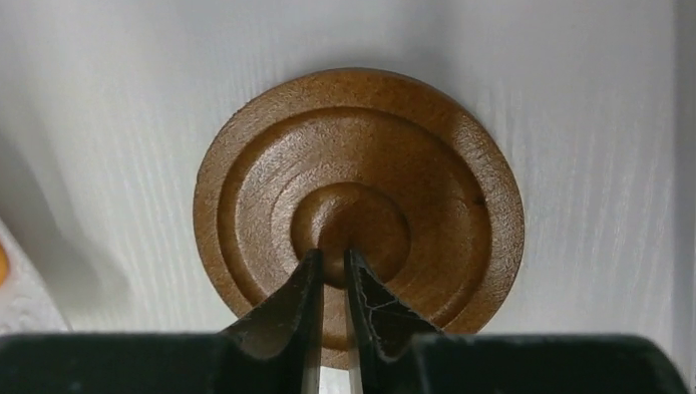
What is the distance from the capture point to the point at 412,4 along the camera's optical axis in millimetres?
123

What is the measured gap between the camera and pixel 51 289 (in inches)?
6.92

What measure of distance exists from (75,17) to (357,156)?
0.100 meters

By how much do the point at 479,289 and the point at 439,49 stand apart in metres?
0.078

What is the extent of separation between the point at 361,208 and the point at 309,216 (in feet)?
0.059

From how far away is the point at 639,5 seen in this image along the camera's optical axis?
0.116 metres

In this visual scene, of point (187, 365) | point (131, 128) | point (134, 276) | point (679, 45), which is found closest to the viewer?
point (187, 365)

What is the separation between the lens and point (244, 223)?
0.149 m

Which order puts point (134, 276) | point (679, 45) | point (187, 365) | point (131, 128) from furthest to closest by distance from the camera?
point (134, 276)
point (131, 128)
point (679, 45)
point (187, 365)

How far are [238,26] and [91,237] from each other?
0.100 metres

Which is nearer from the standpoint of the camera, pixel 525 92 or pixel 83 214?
pixel 525 92

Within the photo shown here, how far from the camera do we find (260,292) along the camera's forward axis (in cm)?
15.9

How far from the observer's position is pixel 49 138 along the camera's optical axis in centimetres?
15.1

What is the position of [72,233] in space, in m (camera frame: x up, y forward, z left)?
(-0.014, 0.164, 0.107)

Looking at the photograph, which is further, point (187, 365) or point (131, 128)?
point (131, 128)

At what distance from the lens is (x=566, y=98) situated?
0.127 m

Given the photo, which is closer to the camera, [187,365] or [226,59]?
[187,365]

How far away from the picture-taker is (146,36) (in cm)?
13.5

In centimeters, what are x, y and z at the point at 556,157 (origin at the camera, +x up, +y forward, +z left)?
(1.2, 13.4, -6.4)

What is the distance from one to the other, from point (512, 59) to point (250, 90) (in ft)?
0.260

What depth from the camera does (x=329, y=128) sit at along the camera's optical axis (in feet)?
0.435

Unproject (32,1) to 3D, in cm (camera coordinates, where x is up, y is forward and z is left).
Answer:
(6.2, 13.5, 10.0)

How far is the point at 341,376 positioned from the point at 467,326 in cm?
5.9
